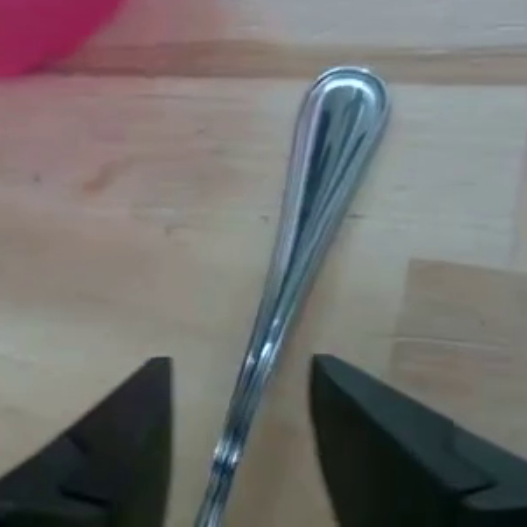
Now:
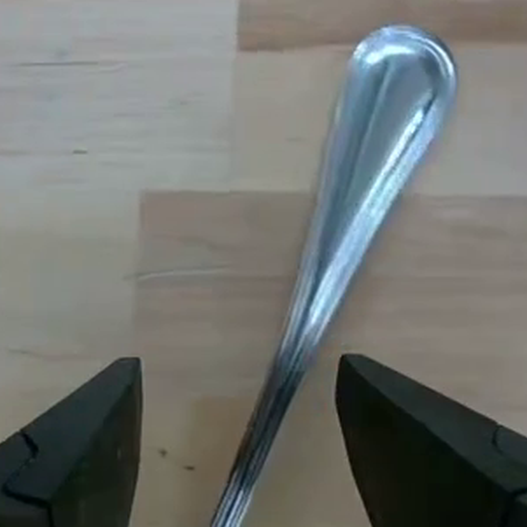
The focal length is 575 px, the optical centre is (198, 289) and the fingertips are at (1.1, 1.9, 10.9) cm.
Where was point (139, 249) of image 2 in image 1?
[401, 312]
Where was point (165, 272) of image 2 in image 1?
[427, 338]
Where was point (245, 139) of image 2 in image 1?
out of view
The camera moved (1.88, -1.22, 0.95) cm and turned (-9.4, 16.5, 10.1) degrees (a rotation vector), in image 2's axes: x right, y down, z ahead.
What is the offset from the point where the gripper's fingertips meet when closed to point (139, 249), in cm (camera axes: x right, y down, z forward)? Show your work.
Same point in image 1: (401, 312)
Lens distortion: small
With the camera's turn undone = (401, 312) rotated by (9.4, -16.5, -10.1) degrees = (222, 198)
Disparity in x = 222 − 139 = 83 px
Pixels from centre = 222 − 198 = 24 px
Depth = (focal length × move right − pixels from centre × move ahead) / disparity = (575 × 1.88 − 24 × 0.95) / 83 = (1081 − 22.8) / 83 = 1058.2 / 83 = 12.7 cm
Right of the camera = (x − centre x) × depth / focal length = (139 − 198) × 12.7 / 575 = -1.3 cm
Down from the camera = (y − centre y) × depth / focal length = (249 − 289) × 12.7 / 575 = -0.9 cm
Offset = (right, down, depth) − fingertips = (-1.3, -0.9, 12.7) − (1.1, 1.9, 10.9) = (-2.4, -2.8, 1.8) cm
Between the fingers? no
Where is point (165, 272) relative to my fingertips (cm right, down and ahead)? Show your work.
Same point in image 1: (427, 338)
Lens distortion: small
With the camera's turn undone = (427, 338) rotated by (9.4, -16.5, -10.1) degrees = (248, 219)
Disparity in x = 248 − 165 = 83 px
Pixels from centre = 248 − 198 = 50 px
Depth = (focal length × move right − pixels from centre × move ahead) / disparity = (575 × 1.88 − 50 × 0.95) / 83 = (1081 − 47.5) / 83 = 1033.5 / 83 = 12.5 cm
Right of the camera = (x − centre x) × depth / focal length = (165 − 198) × 12.5 / 575 = -0.7 cm
Down from the camera = (y − centre y) × depth / focal length = (272 − 289) × 12.5 / 575 = -0.4 cm
Offset = (right, down, depth) − fingertips = (-0.7, -0.4, 12.5) − (1.1, 1.9, 10.9) = (-1.8, -2.3, 1.6) cm
Between the fingers? no
